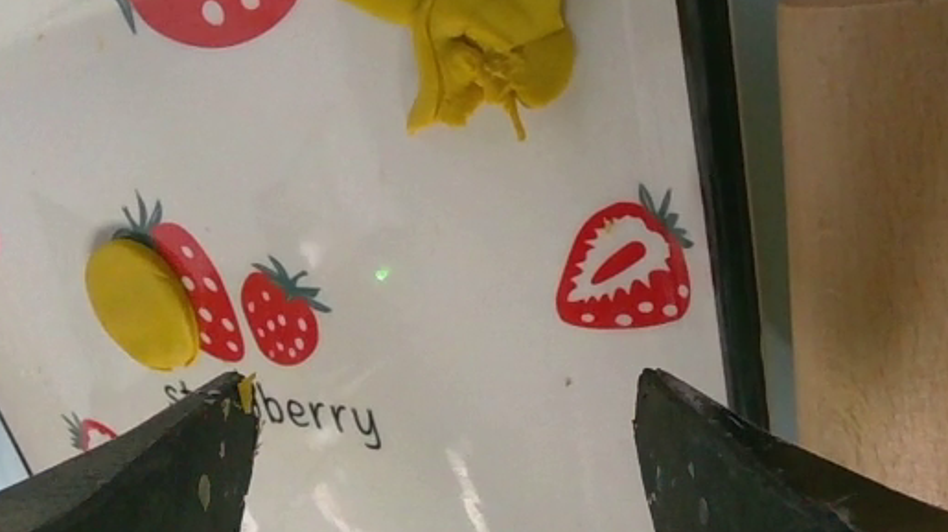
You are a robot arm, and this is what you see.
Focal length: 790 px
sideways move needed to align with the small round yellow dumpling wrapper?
left: 4.3 inches

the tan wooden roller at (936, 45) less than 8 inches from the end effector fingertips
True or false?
true

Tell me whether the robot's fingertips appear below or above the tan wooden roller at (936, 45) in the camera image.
below

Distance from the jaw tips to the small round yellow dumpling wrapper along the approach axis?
3.7 inches

